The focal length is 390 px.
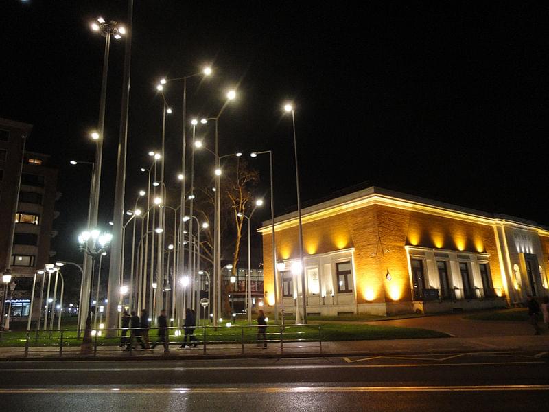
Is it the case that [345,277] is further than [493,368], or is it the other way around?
[345,277]

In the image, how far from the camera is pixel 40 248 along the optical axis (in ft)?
217

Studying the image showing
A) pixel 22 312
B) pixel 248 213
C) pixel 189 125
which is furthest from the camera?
pixel 22 312

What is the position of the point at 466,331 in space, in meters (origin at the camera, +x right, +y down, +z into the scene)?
(10.27, 6.71, 20.84)

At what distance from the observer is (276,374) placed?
10609mm

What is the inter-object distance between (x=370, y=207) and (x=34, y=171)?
61.3 m

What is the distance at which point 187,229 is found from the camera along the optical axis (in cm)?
4594

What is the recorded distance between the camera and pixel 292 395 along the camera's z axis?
26.0 ft

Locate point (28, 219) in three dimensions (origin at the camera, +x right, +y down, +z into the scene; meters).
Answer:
(-42.00, 2.28, 66.44)

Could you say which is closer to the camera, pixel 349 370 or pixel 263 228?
pixel 349 370

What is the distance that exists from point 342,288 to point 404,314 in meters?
6.15

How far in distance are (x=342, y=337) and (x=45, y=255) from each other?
63.5 metres

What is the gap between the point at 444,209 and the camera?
40.5 m

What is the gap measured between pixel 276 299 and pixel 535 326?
14.7 metres

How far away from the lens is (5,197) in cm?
6138

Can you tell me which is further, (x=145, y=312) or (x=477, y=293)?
(x=477, y=293)

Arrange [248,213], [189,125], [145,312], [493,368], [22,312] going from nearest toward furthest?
[493,368]
[145,312]
[189,125]
[248,213]
[22,312]

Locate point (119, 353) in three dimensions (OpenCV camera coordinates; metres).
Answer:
(-6.70, 6.37, 16.84)

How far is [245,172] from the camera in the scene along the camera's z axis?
39.6m

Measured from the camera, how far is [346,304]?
3525cm

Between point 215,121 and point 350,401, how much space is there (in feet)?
75.7

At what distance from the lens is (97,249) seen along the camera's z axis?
1944 centimetres

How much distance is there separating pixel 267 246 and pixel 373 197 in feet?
56.4
